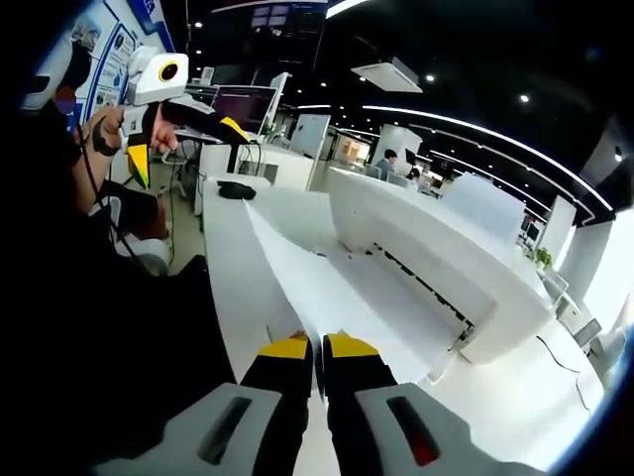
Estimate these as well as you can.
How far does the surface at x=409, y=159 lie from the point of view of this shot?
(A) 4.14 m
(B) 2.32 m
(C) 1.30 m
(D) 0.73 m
(A)
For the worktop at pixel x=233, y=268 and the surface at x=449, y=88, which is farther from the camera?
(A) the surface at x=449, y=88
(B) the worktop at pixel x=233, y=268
(A)
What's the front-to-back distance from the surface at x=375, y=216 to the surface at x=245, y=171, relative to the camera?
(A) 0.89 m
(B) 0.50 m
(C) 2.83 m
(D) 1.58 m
(D)
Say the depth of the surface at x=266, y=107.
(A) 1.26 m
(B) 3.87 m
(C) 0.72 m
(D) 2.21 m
(C)
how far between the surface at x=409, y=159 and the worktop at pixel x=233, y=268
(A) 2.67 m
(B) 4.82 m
(B)
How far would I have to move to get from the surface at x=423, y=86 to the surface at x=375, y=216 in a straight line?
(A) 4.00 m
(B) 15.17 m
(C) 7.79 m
(A)
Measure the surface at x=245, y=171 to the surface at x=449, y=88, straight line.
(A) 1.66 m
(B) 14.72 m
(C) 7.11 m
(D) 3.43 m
(D)
